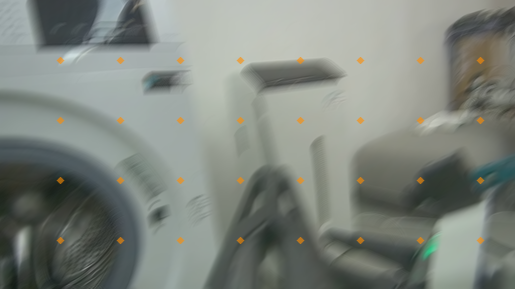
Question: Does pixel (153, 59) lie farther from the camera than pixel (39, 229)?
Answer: No.

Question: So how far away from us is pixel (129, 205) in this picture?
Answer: Around 46.9 centimeters.

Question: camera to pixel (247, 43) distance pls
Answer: Around 112.4 centimeters.

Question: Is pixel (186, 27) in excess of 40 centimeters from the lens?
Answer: Yes.

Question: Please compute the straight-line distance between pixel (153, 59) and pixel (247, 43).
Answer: Around 71.4 centimeters.

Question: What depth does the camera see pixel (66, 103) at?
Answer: Around 39.8 centimeters.

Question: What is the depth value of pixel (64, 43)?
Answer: Around 40.4 centimeters.

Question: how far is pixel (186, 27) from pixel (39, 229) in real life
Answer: Around 74.3 centimeters.

